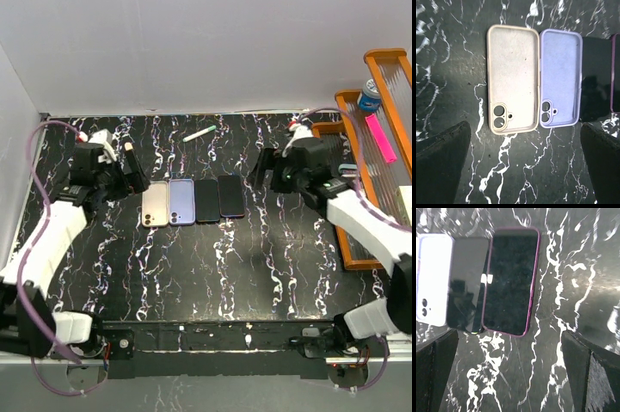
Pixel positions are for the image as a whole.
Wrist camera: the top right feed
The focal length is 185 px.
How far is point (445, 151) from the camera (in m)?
0.104
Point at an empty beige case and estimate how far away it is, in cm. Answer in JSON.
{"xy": [513, 78], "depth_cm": 26.8}
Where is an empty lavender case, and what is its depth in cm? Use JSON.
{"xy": [560, 78], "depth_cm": 29.7}
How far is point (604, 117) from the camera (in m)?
0.345
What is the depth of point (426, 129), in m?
0.234
